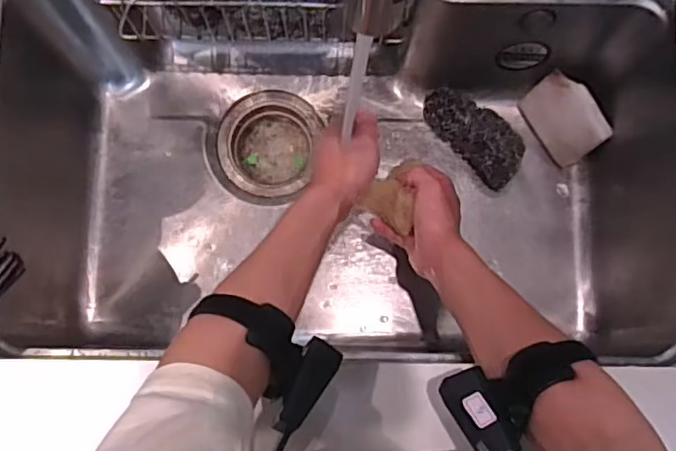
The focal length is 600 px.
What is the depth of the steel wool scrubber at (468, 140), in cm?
72.5
